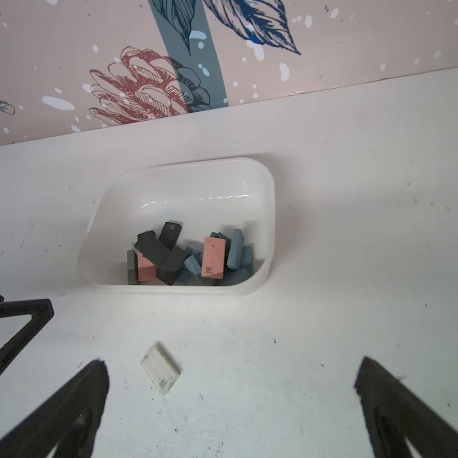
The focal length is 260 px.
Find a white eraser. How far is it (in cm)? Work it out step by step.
Location: (164, 374)
Endpoints: (146, 354), (172, 385)
Apparent span = √((172 - 146)² + (385 - 354)²) = 40 px
Real span ≈ 4.5 cm
Depth = focal length × real span / apparent span = 260 × 4.5 / 40 = 29.2 cm
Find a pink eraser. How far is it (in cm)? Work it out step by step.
Location: (212, 263)
Endpoints: (211, 278), (215, 238)
Apparent span = √((215 - 211)² + (278 - 238)²) = 40 px
Real span ≈ 4.4 cm
Depth = focal length × real span / apparent span = 260 × 4.4 / 40 = 28.6 cm
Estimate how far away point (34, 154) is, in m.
0.571
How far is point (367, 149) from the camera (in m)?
0.368
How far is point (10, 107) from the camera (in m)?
0.573
